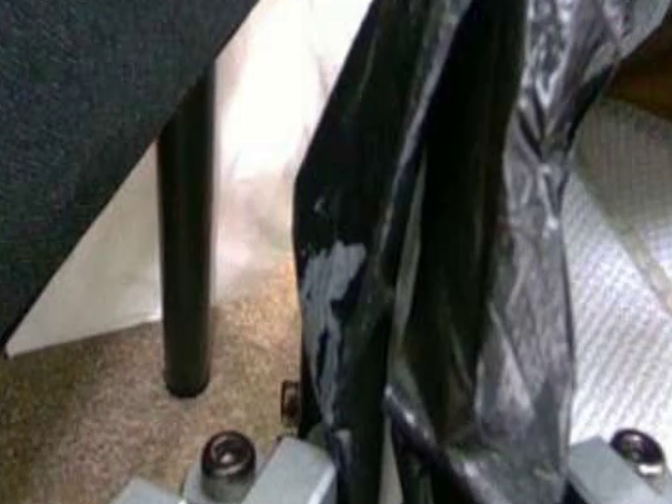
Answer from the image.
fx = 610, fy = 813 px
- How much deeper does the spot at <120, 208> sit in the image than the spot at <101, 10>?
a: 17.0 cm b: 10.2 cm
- a: 17.0 cm
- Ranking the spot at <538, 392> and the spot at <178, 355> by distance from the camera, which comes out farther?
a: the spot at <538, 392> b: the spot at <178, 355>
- b: the spot at <178, 355>
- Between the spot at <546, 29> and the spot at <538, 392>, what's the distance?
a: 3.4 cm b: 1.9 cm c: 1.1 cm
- a: 3.4 cm
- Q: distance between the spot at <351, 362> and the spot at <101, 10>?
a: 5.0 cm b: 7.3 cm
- b: 7.3 cm
